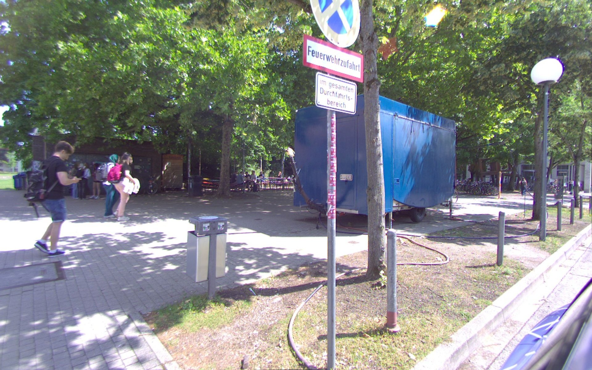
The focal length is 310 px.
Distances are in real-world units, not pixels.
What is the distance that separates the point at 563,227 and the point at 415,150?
451cm

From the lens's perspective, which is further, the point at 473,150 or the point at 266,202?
the point at 473,150

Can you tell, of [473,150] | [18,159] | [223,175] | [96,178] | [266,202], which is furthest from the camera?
[473,150]

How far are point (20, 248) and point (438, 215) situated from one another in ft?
35.1

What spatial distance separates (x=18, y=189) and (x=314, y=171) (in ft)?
82.7

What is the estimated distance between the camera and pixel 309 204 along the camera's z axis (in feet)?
24.0

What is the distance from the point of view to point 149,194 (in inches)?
688

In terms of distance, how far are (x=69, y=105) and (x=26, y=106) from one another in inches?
302

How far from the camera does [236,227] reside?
710 centimetres

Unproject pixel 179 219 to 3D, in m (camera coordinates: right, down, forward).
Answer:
(-2.92, 0.94, 7.95)

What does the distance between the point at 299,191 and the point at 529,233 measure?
5.75 metres

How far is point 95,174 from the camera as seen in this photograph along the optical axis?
7.78m

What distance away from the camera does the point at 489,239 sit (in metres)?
6.84

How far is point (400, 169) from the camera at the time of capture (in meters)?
7.36

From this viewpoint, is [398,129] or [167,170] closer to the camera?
[398,129]

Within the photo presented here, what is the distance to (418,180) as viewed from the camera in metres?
7.97

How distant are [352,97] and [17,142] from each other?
1275 inches

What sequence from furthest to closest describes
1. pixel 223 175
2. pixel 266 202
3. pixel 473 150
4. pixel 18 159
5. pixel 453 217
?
pixel 473 150 > pixel 18 159 > pixel 223 175 > pixel 266 202 > pixel 453 217

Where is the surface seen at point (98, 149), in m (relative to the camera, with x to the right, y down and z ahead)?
(-10.29, -1.65, 16.26)

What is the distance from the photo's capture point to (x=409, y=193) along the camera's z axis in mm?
7676

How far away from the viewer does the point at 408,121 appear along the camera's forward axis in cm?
758

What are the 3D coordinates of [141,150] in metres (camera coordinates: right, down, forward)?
(-9.17, -1.86, 18.68)

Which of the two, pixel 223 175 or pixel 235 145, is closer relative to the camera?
pixel 223 175
